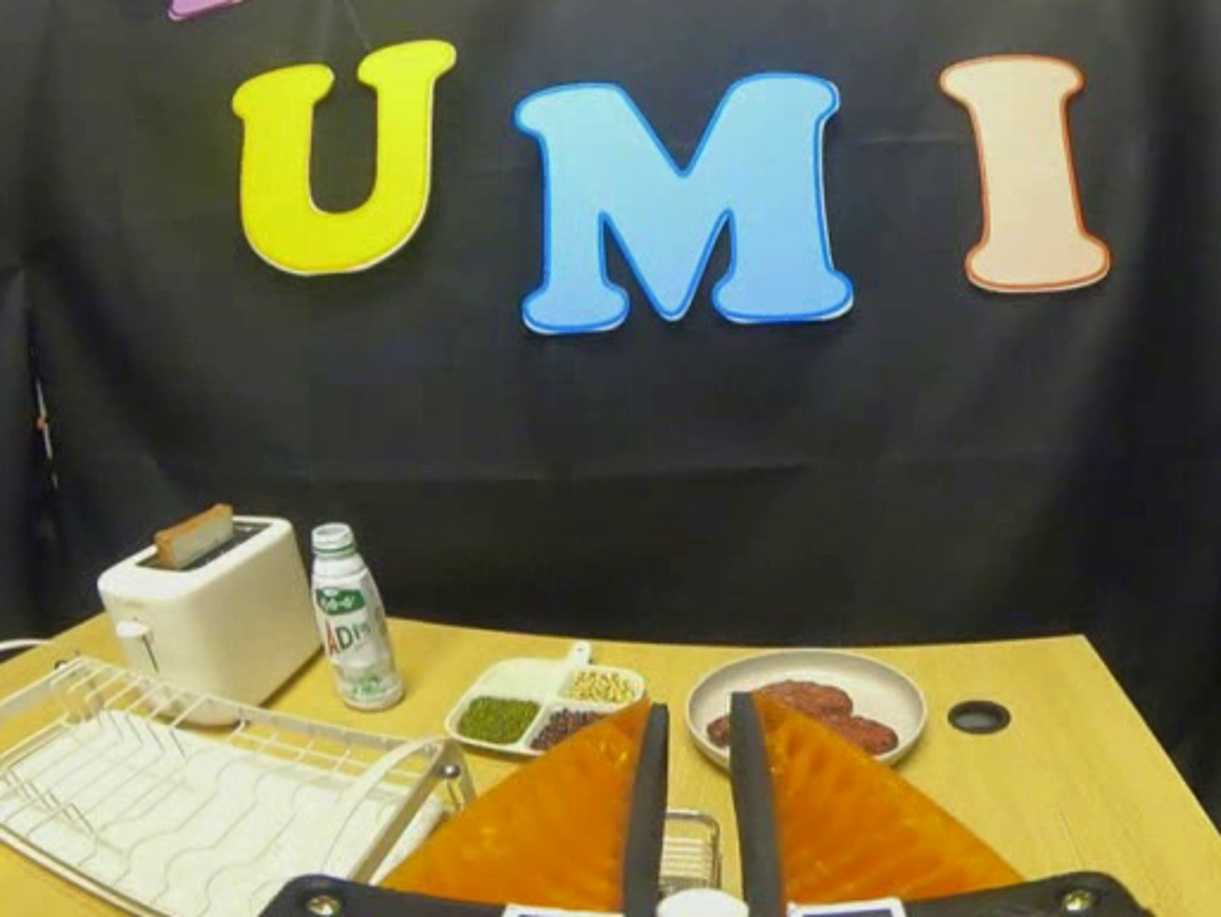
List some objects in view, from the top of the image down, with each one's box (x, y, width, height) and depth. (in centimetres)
- yellow letter U: [233, 40, 223, 236], 78.7 cm
- blue letter M: [515, 74, 338, 261], 75.8 cm
- white toaster: [97, 516, 224, 190], 55.3 cm
- white green bottle: [309, 523, 97, 187], 58.0 cm
- white divided tray: [444, 644, 205, 114], 64.6 cm
- round white plate: [684, 649, 242, 118], 62.4 cm

